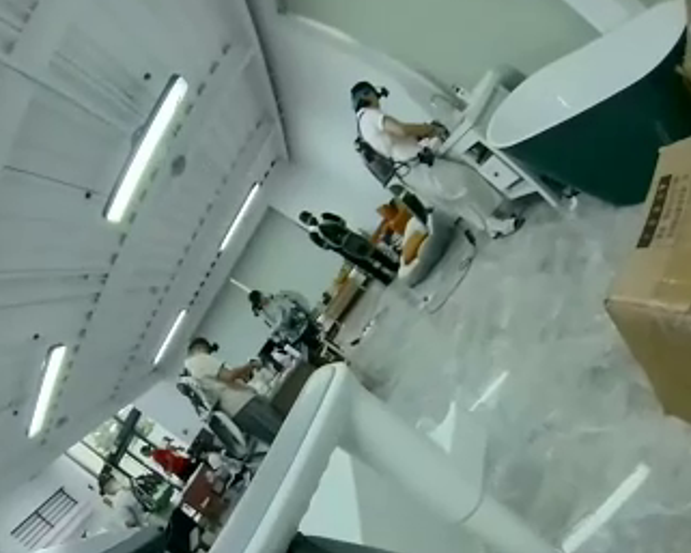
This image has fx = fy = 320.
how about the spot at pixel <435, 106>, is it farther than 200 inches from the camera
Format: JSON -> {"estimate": false}
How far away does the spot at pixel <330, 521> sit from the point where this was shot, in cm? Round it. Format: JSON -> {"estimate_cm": 84}
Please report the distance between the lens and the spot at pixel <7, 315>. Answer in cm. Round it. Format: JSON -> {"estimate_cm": 160}
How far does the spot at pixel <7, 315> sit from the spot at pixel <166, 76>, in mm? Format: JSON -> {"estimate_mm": 2345}
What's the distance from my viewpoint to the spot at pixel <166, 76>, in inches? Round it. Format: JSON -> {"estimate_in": 93}
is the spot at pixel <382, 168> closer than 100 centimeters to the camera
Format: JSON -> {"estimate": false}
